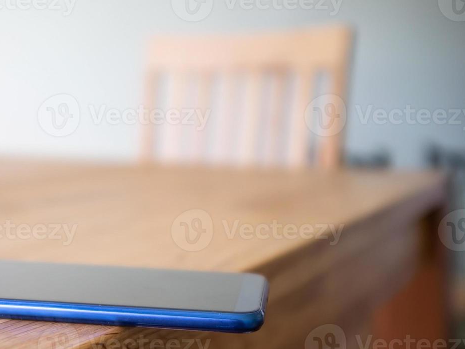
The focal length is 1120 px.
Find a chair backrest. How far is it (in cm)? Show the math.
Pixel: (249, 97)
Edges: (145, 104), (345, 91)
Size in the image = √((345 − 145)² + (104 − 91)²) = 200 px
Actual size ≈ 41.0 cm
Depth = focal length × actual size ÷ size in the image = 1120 × 41.0 ÷ 200 = 229.6 cm
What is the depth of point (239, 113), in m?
2.386
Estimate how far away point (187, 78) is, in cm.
236.7
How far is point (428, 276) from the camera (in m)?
1.887
